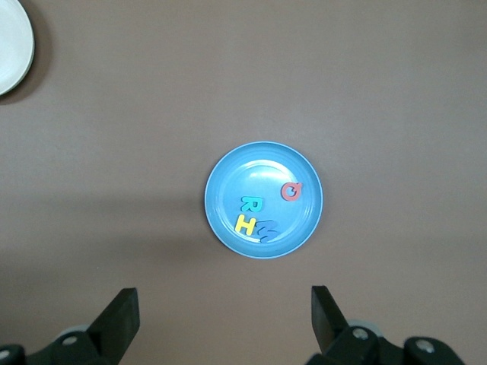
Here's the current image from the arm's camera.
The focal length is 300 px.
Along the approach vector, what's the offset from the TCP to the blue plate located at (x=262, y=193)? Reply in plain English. To be level with the blue plate located at (x=262, y=193), the gripper must still advance 0.347 m.
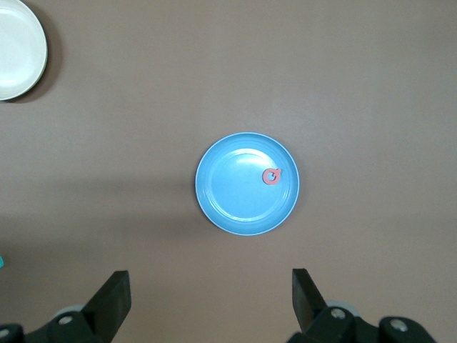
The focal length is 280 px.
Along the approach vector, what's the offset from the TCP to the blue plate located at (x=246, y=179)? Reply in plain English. To be level with the blue plate located at (x=246, y=179), the gripper must still advance 0.381 m.
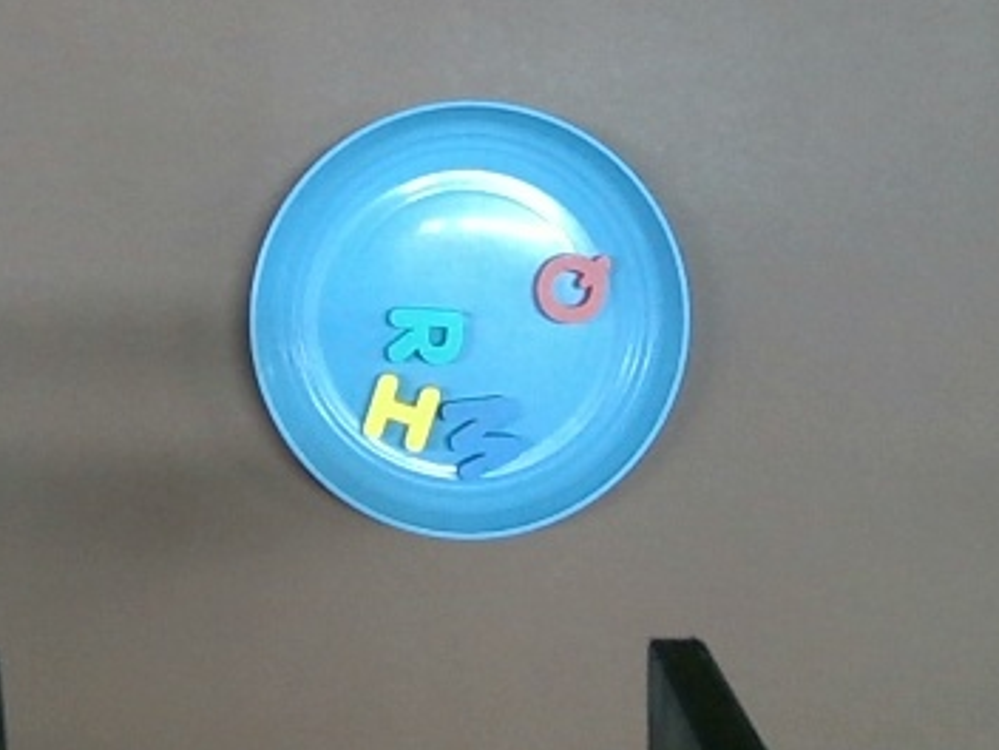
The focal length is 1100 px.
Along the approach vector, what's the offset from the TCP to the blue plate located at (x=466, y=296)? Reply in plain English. To be level with the blue plate located at (x=466, y=296), the gripper must still advance 0.348 m.
